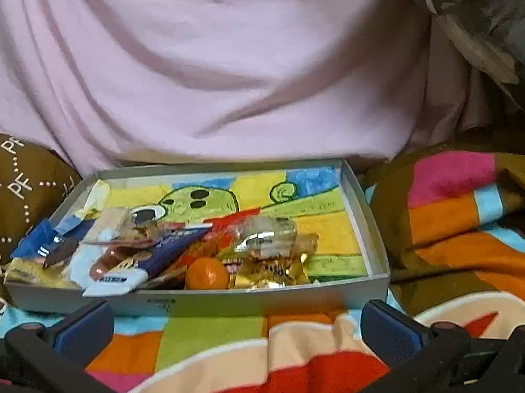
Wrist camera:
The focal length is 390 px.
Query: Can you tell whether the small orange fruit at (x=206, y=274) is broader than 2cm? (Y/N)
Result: Y
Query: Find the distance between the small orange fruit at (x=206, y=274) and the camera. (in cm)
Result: 29.8cm
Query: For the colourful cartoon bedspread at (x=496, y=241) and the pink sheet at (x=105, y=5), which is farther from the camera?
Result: The pink sheet
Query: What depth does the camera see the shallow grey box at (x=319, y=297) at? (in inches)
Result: 11.3in
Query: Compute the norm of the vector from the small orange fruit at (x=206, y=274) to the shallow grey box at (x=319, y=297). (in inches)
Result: 3.5in
